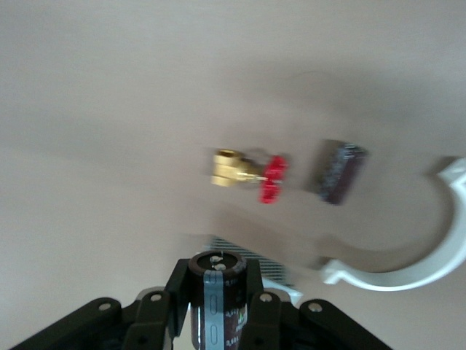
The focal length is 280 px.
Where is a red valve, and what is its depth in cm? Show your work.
Location: (274, 171)
Opposite edges: (266, 203), (279, 156)
Apparent size = √((279 − 266)² + (203 − 156)²) = 49 px
True size ≈ 4.8 cm
Distance from the camera = focal length × true size ÷ apparent size = 280 × 4.8 ÷ 49 = 27.4 cm
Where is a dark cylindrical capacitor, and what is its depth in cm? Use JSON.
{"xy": [219, 316], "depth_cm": 13.2}
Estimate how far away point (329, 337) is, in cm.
9.4
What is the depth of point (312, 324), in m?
0.102
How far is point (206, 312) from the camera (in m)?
0.133
